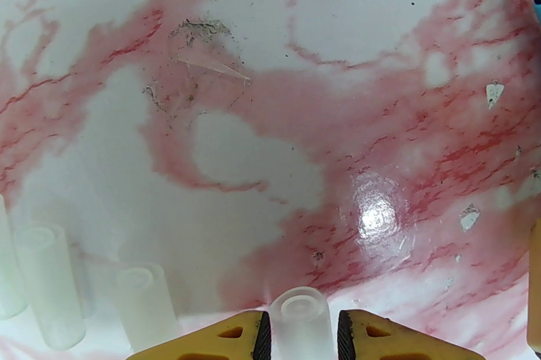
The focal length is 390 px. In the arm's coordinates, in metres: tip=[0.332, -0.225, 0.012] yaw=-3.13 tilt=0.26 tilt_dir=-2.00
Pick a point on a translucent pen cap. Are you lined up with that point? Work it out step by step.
Translucent pen cap: at (41, 247)
Where the gripper would land: (278, 295)
Gap right in the image ≈ -0.067 m
Gap up in the image ≈ 0.016 m
Image right, in the arm's axes = (cos(yaw), sin(yaw)) = (cos(-3.13), sin(-3.13)) = (-1.000, -0.012)
Image up, in the arm's axes = (-sin(yaw), cos(yaw)) = (0.012, -1.000)
Move = gap right × image right + gap up × image up = -0.067 × (-1.000, -0.012) + 0.016 × (0.012, -1.000) = (0.067, -0.015) m
Target = tip + move = (0.332, -0.225) + (0.067, -0.015) = (0.399, -0.240) m
Length of the move = √(0.067² + (-0.015)²) = 0.069 m
Lined up (within 0.02 m)? 0.069 ≥ 0.02, so no
